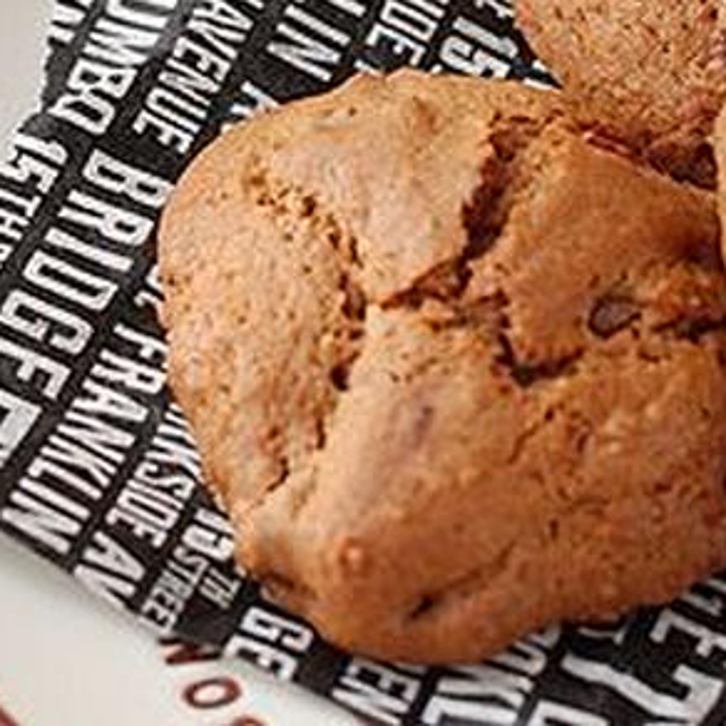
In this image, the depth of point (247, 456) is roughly 471 millimeters.
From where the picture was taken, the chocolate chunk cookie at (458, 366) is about 466 millimeters away.
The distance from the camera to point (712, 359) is 473 millimeters.
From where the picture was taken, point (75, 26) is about 525 millimeters away.
